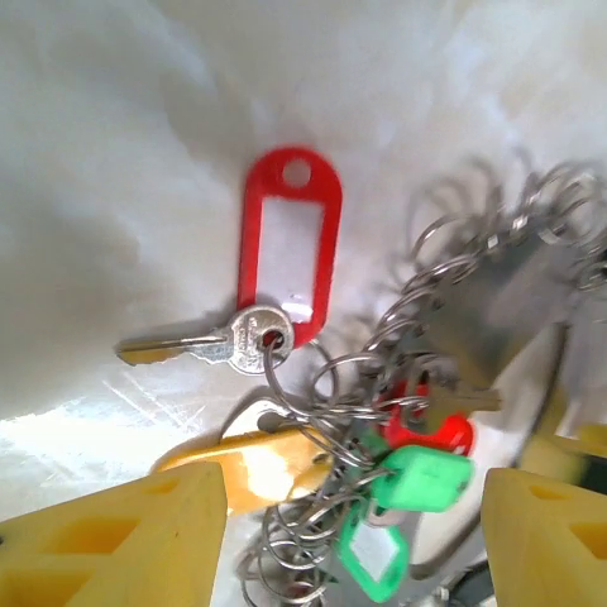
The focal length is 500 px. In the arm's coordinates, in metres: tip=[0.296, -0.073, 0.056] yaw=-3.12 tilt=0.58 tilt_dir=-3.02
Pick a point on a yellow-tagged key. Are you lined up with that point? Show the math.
Yellow-tagged key: at (267, 468)
Where the gripper would land: (258, 381)
Offset right in the image ≈ -0.002 m
Offset up in the image ≈ -0.025 m
Image right, in the arm's axes = (cos(yaw), sin(yaw)) = (cos(-3.12), sin(-3.12)) = (-1.000, -0.022)
Image up, in the arm's axes = (-sin(yaw), cos(yaw)) = (0.022, -1.000)
Move = offset right × image right + offset up × image up = -0.002 × (-1.000, -0.022) + (-0.025) × (0.022, -1.000) = (0.001, 0.025) m
Goal = tip + move = (0.296, -0.073) + (0.001, 0.025) = (0.297, -0.048) m
Distance to move = √(0.001² + 0.025²) = 0.025 m
Lined up (within 0.02 m)? 0.025 ≥ 0.02, so no
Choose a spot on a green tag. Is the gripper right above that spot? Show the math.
Green tag: at (428, 481)
Where the gripper would land: (258, 381)
Offset right in the image ≈ 0.049 m
Offset up in the image ≈ -0.046 m
Image right, in the arm's axes = (cos(yaw), sin(yaw)) = (cos(-3.12), sin(-3.12)) = (-1.000, -0.022)
Image up, in the arm's axes = (-sin(yaw), cos(yaw)) = (0.022, -1.000)
Move = offset right × image right + offset up × image up = 0.049 × (-1.000, -0.022) + (-0.046) × (0.022, -1.000) = (-0.050, 0.045) m
Goal = tip + move = (0.296, -0.073) + (-0.050, 0.045) = (0.246, -0.028) m
Distance to move = √((-0.050)² + 0.045²) = 0.067 m
Lined up (within 0.02 m)? 0.067 ≥ 0.02, so no
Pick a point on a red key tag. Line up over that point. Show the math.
Red key tag: at (292, 190)
Where the gripper would land: (258, 381)
Offset right in the image ≈ 0.011 m
Offset up in the image ≈ 0.048 m
Image right, in the arm's axes = (cos(yaw), sin(yaw)) = (cos(-3.12), sin(-3.12)) = (-1.000, -0.022)
Image up, in the arm's axes = (-sin(yaw), cos(yaw)) = (0.022, -1.000)
Move = offset right × image right + offset up × image up = 0.011 × (-1.000, -0.022) + 0.048 × (0.022, -1.000) = (-0.010, -0.048) m
Goal = tip + move = (0.296, -0.073) + (-0.010, -0.048) = (0.286, -0.121) m
Distance to move = √((-0.010)² + (-0.048)²) = 0.049 m
Lined up already (within 0.02 m)? 0.049 ≥ 0.02, so no
